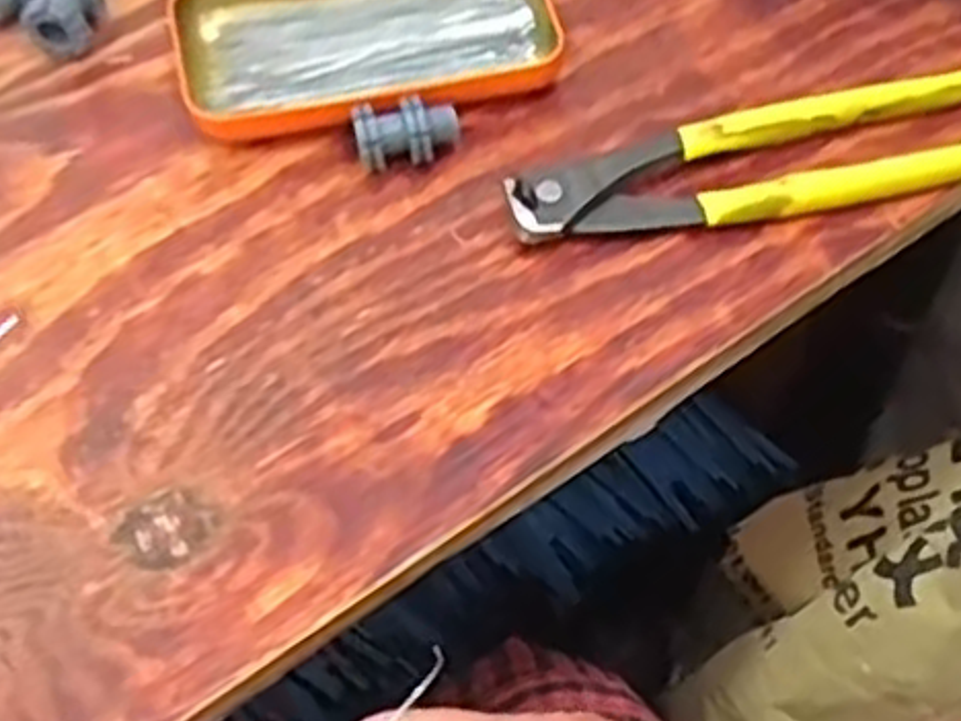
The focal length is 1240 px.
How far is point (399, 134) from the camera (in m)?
0.454
